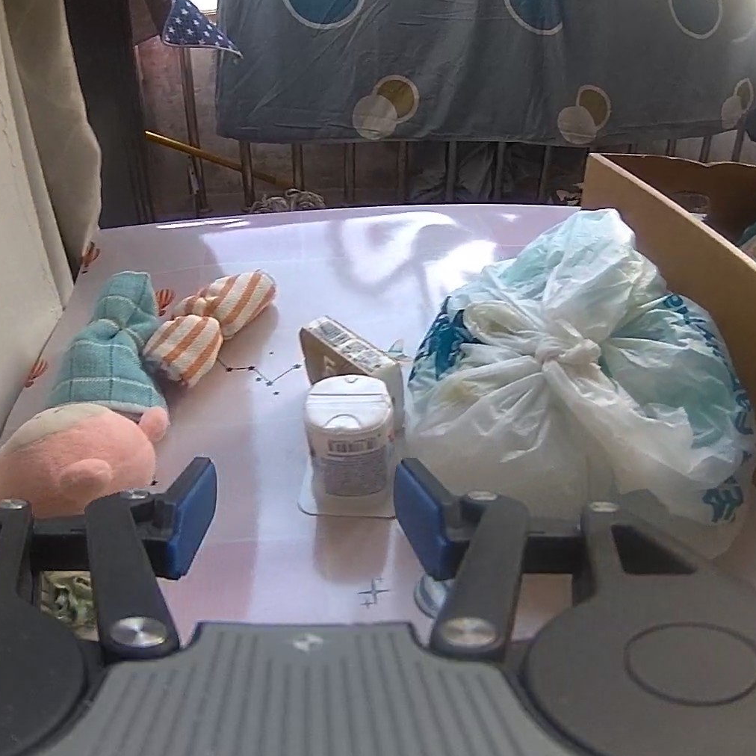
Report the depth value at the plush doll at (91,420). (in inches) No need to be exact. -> About 11 inches.
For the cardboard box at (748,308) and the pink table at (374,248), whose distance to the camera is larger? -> The pink table.
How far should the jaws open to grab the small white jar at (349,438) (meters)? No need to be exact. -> About 0.04 meters.
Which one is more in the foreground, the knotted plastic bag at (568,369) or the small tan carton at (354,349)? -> The knotted plastic bag.
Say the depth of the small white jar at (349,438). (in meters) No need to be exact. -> About 0.26 meters.
